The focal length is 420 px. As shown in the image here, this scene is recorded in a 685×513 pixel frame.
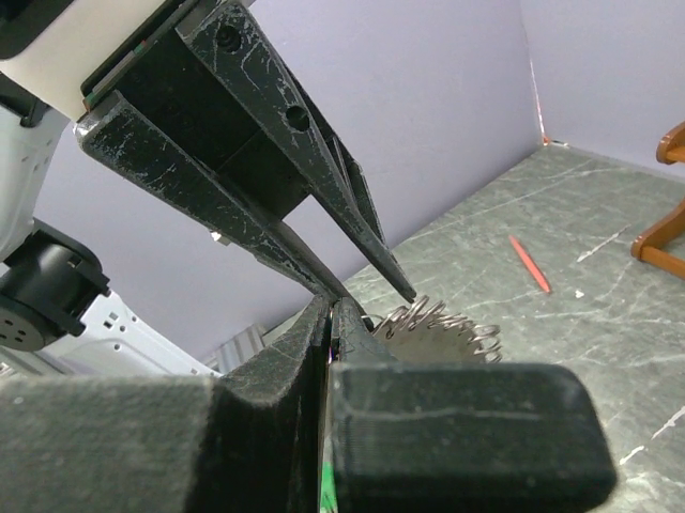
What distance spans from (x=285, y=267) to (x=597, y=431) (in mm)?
156

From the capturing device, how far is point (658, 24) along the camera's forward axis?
574 mm

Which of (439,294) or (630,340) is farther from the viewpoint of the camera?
(439,294)

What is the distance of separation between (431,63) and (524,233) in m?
0.341

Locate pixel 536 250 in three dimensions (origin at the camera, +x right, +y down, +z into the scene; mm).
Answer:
(302, -5, 680)

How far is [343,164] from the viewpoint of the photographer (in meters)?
0.198

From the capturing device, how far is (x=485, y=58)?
0.779m

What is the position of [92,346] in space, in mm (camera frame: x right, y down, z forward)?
(-235, 85, 380)

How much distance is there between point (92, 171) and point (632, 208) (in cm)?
82.9

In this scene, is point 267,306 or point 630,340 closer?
point 630,340

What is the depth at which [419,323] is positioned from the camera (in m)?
0.168

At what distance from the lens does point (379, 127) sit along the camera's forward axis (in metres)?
0.756

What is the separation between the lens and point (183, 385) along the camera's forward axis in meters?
0.034

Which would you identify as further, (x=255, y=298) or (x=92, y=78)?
(x=255, y=298)

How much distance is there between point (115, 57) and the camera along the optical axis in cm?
13.8

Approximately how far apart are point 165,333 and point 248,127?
69.7 cm

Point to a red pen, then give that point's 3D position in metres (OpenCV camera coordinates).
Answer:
[528,263], at (0.280, 0.016, 0.662)

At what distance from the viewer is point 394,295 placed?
736 mm
